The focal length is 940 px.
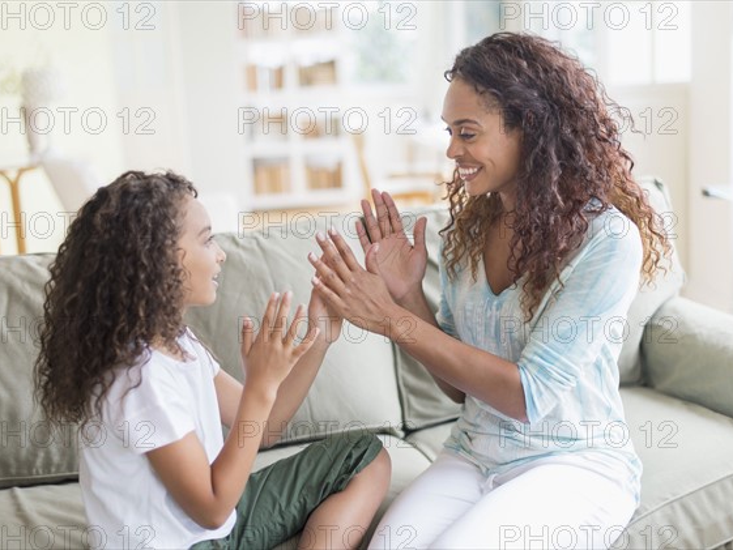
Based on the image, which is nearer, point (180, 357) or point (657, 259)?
point (180, 357)

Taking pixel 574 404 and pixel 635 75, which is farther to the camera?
pixel 635 75

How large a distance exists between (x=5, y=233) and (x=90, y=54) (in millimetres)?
1395

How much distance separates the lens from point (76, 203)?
4.04 meters

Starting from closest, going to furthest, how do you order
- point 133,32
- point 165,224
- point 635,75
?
point 165,224 → point 635,75 → point 133,32

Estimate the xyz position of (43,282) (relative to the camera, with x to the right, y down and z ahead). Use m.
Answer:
(-0.66, 0.02, 1.92)

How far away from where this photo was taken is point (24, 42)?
519cm

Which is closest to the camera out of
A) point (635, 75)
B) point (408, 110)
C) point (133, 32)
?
point (635, 75)

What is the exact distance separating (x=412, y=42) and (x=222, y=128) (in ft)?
6.75

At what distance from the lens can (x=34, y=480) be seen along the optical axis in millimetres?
1835

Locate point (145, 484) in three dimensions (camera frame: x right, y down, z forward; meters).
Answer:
(-0.32, 0.30, 1.35)

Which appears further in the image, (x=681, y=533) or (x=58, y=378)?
(x=681, y=533)

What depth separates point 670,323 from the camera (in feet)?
6.95

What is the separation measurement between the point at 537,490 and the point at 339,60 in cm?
645

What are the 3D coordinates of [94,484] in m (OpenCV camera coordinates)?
(-0.39, 0.30, 1.36)

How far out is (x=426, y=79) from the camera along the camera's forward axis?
8.09 meters

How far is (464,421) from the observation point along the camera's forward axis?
167cm

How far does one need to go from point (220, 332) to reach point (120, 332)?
57 cm

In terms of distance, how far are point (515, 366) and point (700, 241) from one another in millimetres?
3064

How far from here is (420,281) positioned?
1.69 m

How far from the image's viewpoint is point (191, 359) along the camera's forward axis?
4.67 feet

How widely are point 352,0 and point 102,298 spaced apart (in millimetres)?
6828

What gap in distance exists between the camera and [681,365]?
2.06m
